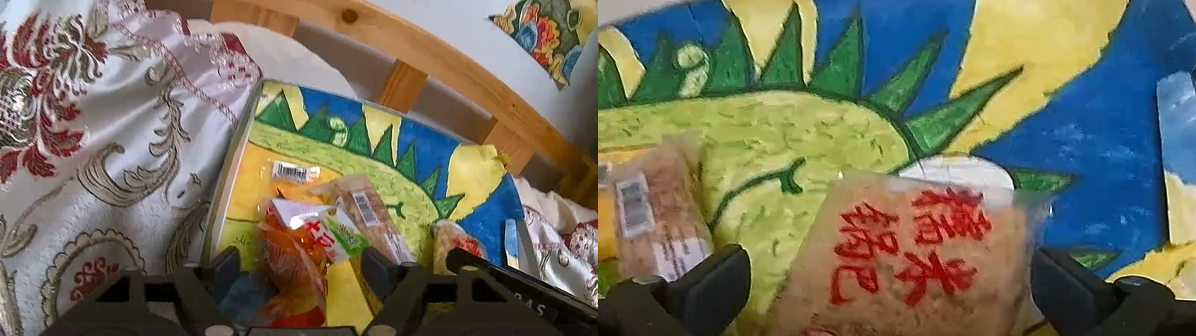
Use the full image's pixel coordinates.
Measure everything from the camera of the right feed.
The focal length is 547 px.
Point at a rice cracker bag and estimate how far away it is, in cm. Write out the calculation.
Position in the image: (915, 283)
Edges: (785, 280), (1022, 314)
Size in the image = √((1022 - 785)² + (314 - 280)²) = 239 px
Real size ≈ 7.4 cm
Distance from the camera = focal length × real size / size in the image = 547 × 7.4 / 239 = 16.9 cm
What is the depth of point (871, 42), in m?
0.286
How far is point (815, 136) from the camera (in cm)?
25.4
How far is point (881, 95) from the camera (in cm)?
26.4
